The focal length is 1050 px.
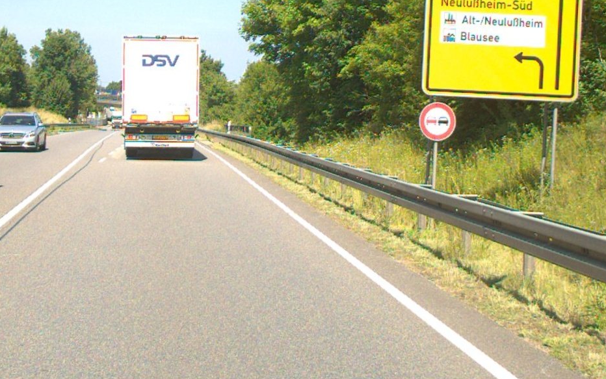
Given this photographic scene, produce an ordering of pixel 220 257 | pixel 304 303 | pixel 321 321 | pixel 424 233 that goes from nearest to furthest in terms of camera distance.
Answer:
pixel 321 321 → pixel 304 303 → pixel 220 257 → pixel 424 233

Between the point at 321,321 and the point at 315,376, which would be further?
the point at 321,321

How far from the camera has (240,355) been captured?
685 centimetres

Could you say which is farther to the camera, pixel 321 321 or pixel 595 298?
pixel 595 298

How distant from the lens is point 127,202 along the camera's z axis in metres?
17.9

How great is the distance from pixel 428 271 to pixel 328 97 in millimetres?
35335

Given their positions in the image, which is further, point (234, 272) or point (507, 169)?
point (507, 169)

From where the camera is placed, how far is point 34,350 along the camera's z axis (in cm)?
668

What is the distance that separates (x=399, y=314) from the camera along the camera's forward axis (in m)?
8.50

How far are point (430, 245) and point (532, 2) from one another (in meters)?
6.28

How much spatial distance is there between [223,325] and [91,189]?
13606 millimetres

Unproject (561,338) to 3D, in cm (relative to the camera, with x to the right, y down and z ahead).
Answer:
(174, 96, 746)

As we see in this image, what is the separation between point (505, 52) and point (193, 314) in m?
10.6

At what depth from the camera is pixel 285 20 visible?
45933mm

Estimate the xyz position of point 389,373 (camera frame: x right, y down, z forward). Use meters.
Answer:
(0.51, 1.05, 6.52)

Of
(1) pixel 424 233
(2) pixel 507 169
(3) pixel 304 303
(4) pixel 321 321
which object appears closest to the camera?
(4) pixel 321 321

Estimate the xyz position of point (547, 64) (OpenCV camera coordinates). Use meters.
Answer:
(3.95, -1.95, 17.49)

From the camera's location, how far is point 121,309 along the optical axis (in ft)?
26.9

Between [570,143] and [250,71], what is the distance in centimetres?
5757

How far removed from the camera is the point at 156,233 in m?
13.5

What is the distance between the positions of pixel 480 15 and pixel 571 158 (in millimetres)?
4017

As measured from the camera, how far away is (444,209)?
38.2ft

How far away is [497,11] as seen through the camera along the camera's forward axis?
1733cm
